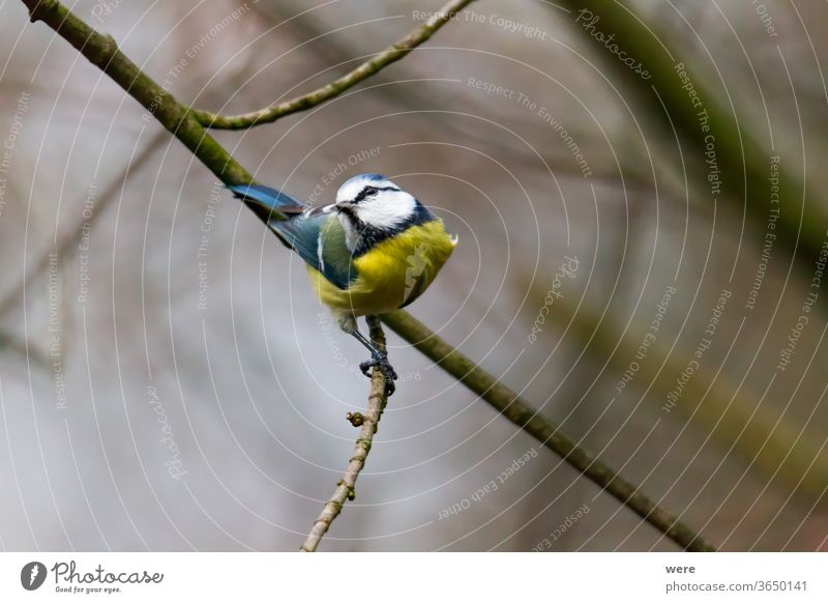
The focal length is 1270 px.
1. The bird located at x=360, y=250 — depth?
Around 16.5 inches
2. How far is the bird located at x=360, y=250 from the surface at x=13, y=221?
Around 4.5 inches
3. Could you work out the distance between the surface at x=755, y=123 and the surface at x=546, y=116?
Around 3.0 inches
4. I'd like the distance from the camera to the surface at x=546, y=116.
Around 18.2 inches
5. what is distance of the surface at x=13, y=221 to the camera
Around 16.4 inches
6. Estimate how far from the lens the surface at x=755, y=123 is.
Around 16.6 inches
